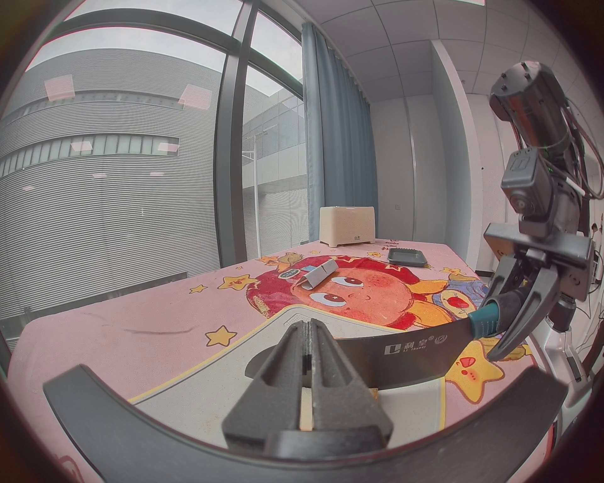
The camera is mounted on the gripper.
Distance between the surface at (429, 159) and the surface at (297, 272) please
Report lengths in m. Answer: 2.831
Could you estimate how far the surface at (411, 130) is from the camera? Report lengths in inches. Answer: 78.0
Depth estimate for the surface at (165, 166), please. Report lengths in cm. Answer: 56.1
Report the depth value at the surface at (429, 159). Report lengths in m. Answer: 1.937
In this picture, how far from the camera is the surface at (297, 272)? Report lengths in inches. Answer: 14.6
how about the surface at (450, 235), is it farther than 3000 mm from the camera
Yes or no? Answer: No.
